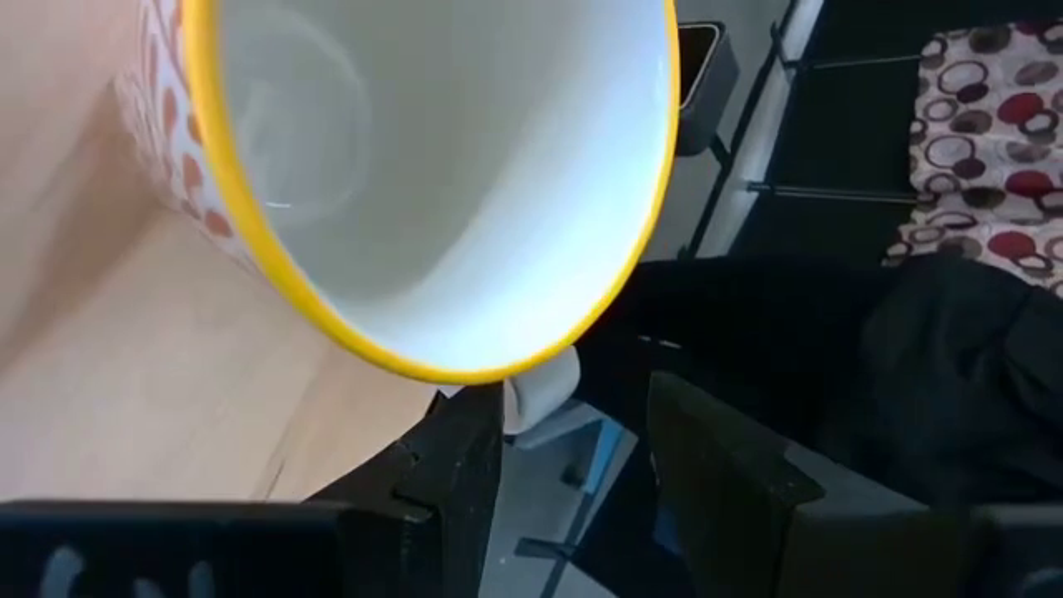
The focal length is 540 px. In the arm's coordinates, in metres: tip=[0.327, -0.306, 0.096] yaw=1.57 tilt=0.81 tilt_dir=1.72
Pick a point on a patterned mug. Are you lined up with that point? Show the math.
Patterned mug: at (437, 258)
Going straight down, the gripper lands at: (344, 309)
Error right in the image: about -0.006 m (measured in the arm's xy plane; from this camera angle, the point appears right of the landing spot)
Error up in the image: about 0.025 m
Image right, in the arm's axes = (cos(yaw), sin(yaw)) = (cos(1.57), sin(1.57)) = (0.001, 1.000)
Image up, in the arm's axes = (-sin(yaw), cos(yaw)) = (-1.000, 0.001)
Move = error right * image right + error up * image up = -0.006 * (0.001, 1.000) + 0.025 * (-1.000, 0.001) = (-0.025, -0.006) m
New position = tip + move = (0.327, -0.306) + (-0.025, -0.006) = (0.302, -0.312) m
Distance to move = sqrt((-0.025)^2 + (-0.006)^2) = 0.026 m
Lined up (within 0.02 m)? 0.026 >= 0.02, so no
